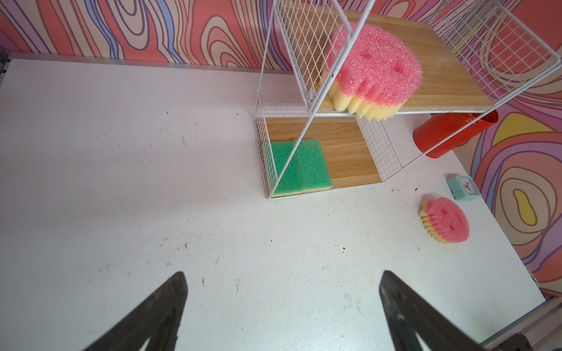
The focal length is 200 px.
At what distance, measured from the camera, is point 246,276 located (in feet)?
1.109

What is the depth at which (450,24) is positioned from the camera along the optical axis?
635mm

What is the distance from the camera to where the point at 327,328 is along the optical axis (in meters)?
0.336

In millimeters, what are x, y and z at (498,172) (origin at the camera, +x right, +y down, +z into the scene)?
(641, -1, 580)

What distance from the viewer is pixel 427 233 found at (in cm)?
47.1

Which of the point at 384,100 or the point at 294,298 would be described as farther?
the point at 294,298

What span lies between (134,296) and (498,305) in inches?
28.54

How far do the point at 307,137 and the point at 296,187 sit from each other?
144 mm

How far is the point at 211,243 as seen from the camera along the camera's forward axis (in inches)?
13.64

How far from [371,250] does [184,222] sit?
0.378m

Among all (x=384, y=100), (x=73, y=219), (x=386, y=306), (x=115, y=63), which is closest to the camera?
(x=386, y=306)

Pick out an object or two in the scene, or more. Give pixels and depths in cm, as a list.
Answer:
- mint-green clock [463, 186]: 52.9 cm

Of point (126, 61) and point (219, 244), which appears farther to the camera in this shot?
point (126, 61)

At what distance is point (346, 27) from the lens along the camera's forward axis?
0.146m

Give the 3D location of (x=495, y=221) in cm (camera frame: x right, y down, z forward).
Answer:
(59.4, 12.8, 54.6)

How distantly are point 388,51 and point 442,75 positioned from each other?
0.149 metres

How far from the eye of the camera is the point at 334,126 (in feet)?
1.722

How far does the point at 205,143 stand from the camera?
0.425m
